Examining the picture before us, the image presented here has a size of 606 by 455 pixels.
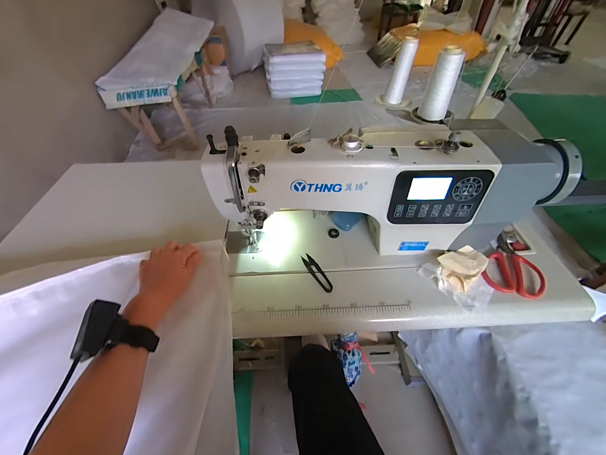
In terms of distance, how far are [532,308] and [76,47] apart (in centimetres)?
255.0

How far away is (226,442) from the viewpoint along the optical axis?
35.5 centimetres

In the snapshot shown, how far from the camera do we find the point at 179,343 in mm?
440

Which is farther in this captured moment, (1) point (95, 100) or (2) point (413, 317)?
(1) point (95, 100)

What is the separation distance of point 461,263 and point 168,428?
1.876ft

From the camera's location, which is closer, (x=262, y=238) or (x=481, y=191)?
(x=481, y=191)

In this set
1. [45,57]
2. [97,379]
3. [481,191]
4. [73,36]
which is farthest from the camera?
[73,36]

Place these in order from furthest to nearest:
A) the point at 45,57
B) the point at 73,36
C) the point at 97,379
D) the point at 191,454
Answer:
the point at 73,36
the point at 45,57
the point at 191,454
the point at 97,379

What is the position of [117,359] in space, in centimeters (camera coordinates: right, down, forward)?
(-23.6, 16.7, 32.8)

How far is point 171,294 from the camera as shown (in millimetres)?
444

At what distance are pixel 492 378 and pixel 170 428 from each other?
2.369ft

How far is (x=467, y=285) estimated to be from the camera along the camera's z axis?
487mm

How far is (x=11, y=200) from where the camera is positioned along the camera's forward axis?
1.347 meters

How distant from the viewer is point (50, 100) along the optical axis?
58.62 inches

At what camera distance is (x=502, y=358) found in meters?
0.627

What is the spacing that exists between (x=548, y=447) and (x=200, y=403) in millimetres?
676

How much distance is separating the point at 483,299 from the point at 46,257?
103.9cm

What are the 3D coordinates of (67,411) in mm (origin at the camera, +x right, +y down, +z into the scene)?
(-258, 201, 283)

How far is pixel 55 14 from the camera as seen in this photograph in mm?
1497

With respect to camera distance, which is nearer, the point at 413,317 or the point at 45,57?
the point at 413,317

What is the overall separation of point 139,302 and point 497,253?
68.4cm

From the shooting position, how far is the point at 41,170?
148.8 cm

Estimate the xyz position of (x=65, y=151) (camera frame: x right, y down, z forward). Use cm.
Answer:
(-149.4, -48.1, 162.7)
